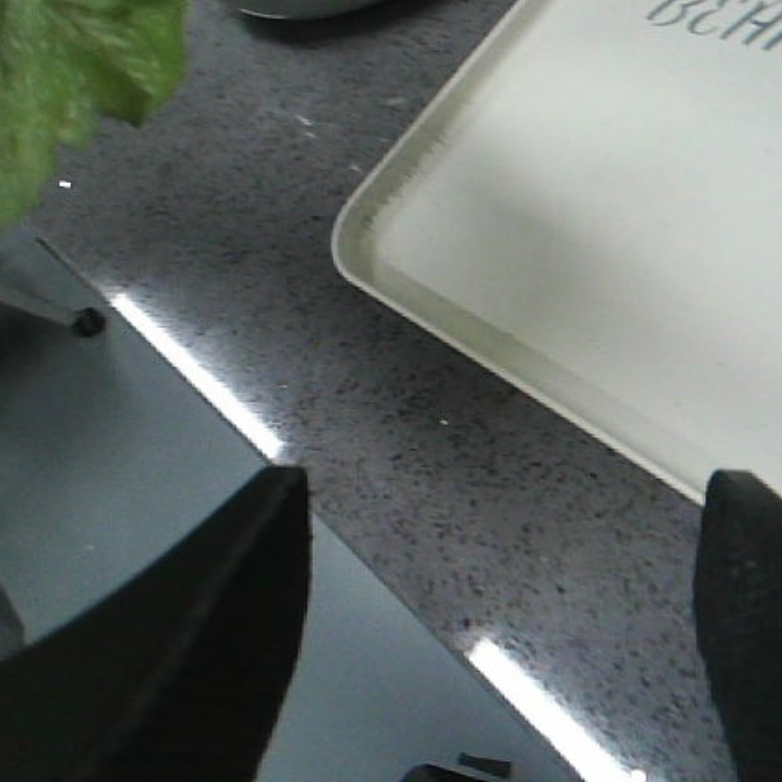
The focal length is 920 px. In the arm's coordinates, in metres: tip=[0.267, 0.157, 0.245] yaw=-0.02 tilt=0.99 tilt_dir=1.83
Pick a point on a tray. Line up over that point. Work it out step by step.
Tray: at (756, 194)
Spot straight below the gripper: (739, 732)
Gap right in the image ≈ 0.030 m
Gap up in the image ≈ 0.190 m
Image right, in the arm's axes = (cos(yaw), sin(yaw)) = (cos(-0.02), sin(-0.02)) = (1.000, -0.020)
Image up, in the arm's axes = (-sin(yaw), cos(yaw)) = (0.020, 1.000)
Move = gap right · image right + gap up · image up = 0.030 · (1.000, -0.020) + 0.190 · (0.020, 1.000) = (0.034, 0.189) m
Goal = tip + move = (0.267, 0.157) + (0.034, 0.189) = (0.301, 0.346) m
Distance to move = √(0.034² + 0.189²) = 0.192 m
Lined up before moving (within 0.02 m)? 0.192 ≥ 0.02, so no
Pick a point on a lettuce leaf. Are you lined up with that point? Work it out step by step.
Lettuce leaf: at (66, 13)
Spot straight below the gripper: (739, 732)
Gap right in the image ≈ -0.106 m
Gap up in the image ≈ 0.132 m
Image right, in the arm's axes = (cos(yaw), sin(yaw)) = (cos(-0.02), sin(-0.02)) = (1.000, -0.020)
Image up, in the arm's axes = (-sin(yaw), cos(yaw)) = (0.020, 1.000)
Move = gap right · image right + gap up · image up = -0.106 · (1.000, -0.020) + 0.132 · (0.020, 1.000) = (-0.103, 0.134) m
Goal = tip + move = (0.267, 0.157) + (-0.103, 0.134) = (0.164, 0.291) m
Distance to move = √((-0.103)² + 0.134²) = 0.169 m
Lined up (within 0.02 m)? 0.169 ≥ 0.02, so no
